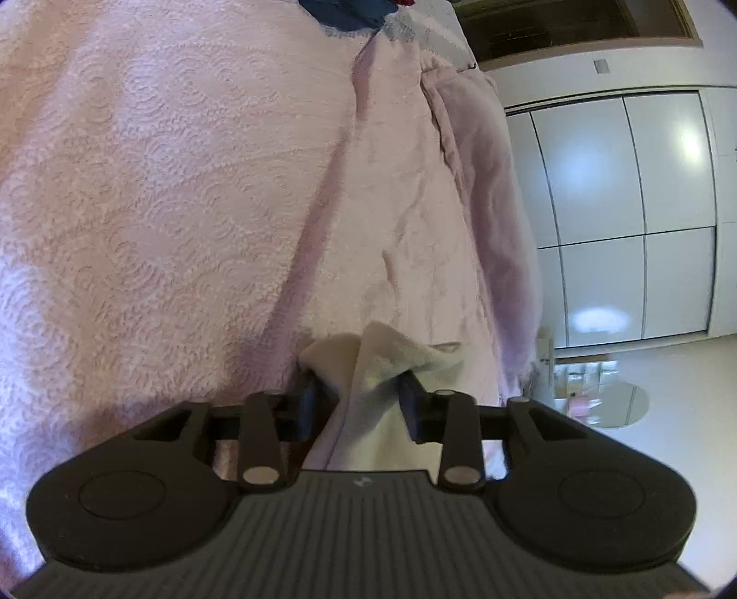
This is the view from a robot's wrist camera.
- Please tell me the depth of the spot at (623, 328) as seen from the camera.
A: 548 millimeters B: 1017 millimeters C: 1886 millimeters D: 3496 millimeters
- C
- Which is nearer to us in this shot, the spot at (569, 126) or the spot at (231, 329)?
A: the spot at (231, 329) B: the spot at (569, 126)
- A
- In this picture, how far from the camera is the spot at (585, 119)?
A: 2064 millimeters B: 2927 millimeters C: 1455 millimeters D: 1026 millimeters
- C
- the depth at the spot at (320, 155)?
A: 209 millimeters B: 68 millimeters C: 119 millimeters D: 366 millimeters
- A
